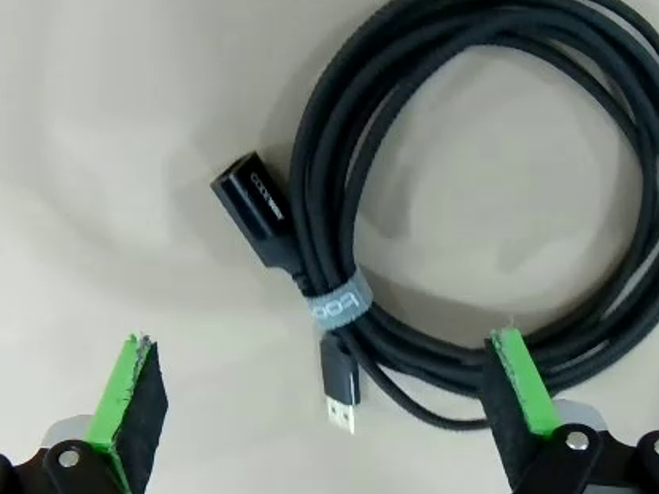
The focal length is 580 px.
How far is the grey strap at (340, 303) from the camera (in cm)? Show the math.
Actual span ~ 1.9 cm
Endpoints: (314, 320), (368, 287)
Apparent span = sqrt((368 - 314)**2 + (320 - 287)**2) = 63 px
Distance = focal length * actual span / apparent span = 580 * 1.9 / 63 = 17.5 cm
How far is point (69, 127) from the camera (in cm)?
16.3
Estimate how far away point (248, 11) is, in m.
0.153
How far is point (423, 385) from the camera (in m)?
0.196
